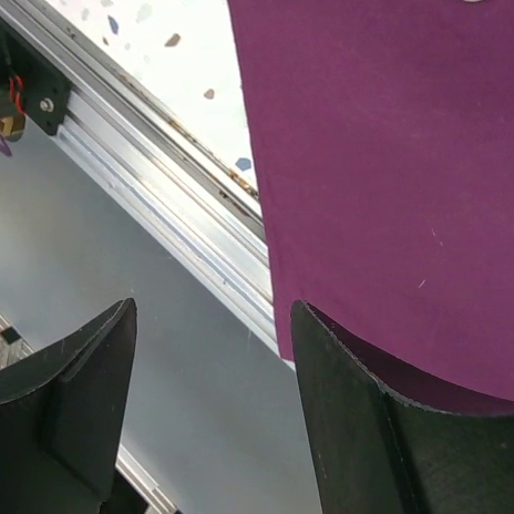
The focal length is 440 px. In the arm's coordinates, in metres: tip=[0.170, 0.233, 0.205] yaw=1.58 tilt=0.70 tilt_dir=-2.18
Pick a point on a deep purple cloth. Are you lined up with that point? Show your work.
Deep purple cloth: pixel (403, 103)
Spot straight below the gripper: (379, 167)
Gap right in the picture ≈ 0.008 m
Gap up in the picture ≈ 0.042 m
Picture right, in the arm's axes = (cos(yaw), sin(yaw)) = (cos(1.58), sin(1.58)) = (-0.009, 1.000)
Picture up, in the arm's axes = (-sin(yaw), cos(yaw)) = (-1.000, -0.009)
Move = gap right · picture right + gap up · picture up = 0.008 · (-0.009, 1.000) + 0.042 · (-1.000, -0.009) = (-0.042, 0.008) m
New position = tip + move = (0.170, 0.233) + (-0.042, 0.008) = (0.128, 0.241) m
Distance to move = √((-0.042)² + 0.008²) = 0.043 m
Lined up (within 0.02 m)? 0.043 ≥ 0.02, so no
